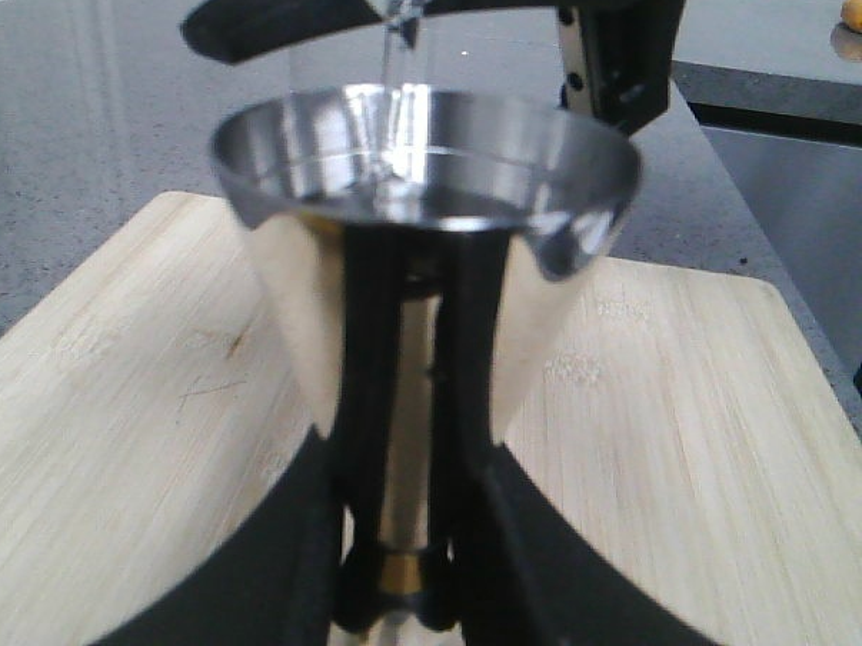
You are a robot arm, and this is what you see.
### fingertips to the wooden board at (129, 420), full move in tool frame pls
left: 7.9 cm, down: 4.0 cm, forward: 8.2 cm

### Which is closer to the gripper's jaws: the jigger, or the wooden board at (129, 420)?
the jigger

